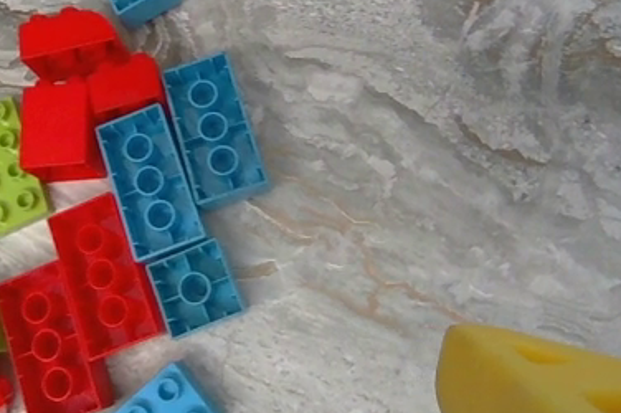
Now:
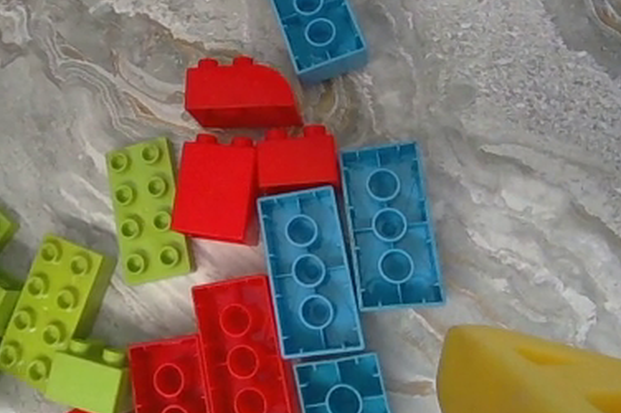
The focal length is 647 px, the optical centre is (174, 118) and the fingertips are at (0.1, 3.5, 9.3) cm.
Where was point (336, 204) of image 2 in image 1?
[165, 118]
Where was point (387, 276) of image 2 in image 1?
[216, 170]
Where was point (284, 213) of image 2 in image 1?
[121, 136]
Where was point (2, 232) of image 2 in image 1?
out of view
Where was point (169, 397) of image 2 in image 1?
[38, 323]
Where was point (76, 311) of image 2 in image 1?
out of view
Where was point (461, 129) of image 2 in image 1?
[268, 43]
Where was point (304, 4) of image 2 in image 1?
out of view
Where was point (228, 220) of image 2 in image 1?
[71, 150]
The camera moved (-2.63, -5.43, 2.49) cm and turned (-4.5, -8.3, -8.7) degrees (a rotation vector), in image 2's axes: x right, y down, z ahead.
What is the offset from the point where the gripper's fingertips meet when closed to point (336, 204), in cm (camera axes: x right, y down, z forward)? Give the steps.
Match in image 1: (165, 118)
Lens distortion: small
Without the rotation = (165, 118) rotated by (4.5, 8.3, 8.7) degrees = (263, 73)
Parallax in y = 73 - 204 = -131 px
Pixels from centre = 73 - 118 = -45 px
Depth = (focal length · move down - pixels from centre · move ahead) / parallax = (647 · (-5.43) - (-45) · 2.49) / (-131) = (-3513.21 - (-112.05)) / (-131) = -3401.16 / (-131) = 26.0 cm
Right of the camera = (x - centre x) · depth / focal length = (336 - 174) · 26.0 / 647 = 6.5 cm
Down from the camera = (y - centre y) · depth / focal length = (204 - 118) · 26.0 / 647 = 3.5 cm
From the fingertips = (right, down, depth) - fingertips = (6.5, 3.5, 26.0) - (0.1, 3.5, 9.3) = (6.4, 0.0, 16.7) cm
Between the fingers? no
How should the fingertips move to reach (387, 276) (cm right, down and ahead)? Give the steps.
Match in image 1: (216, 170)
Lens distortion: small
Without the rotation = (216, 170) rotated by (4.5, 8.3, 8.7) degrees = (306, 133)
Parallax in y = 133 - 276 = -143 px
Pixels from centre = 133 - 118 = 15 px
Depth = (focal length · move down - pixels from centre · move ahead) / parallax = (647 · (-5.43) - 15 · 2.49) / (-143) = (-3513.21 - 37.35) / (-143) = -3550.56 / (-143) = 24.8 cm
Right of the camera = (x - centre x) · depth / focal length = (387 - 174) · 24.8 / 647 = 8.2 cm
Down from the camera = (y - centre y) · depth / focal length = (276 - 118) · 24.8 / 647 = 6.1 cm
From the fingertips = (right, down, depth) - fingertips = (8.2, 6.1, 24.8) - (0.1, 3.5, 9.3) = (8.1, 2.6, 15.5) cm
Between the fingers? no
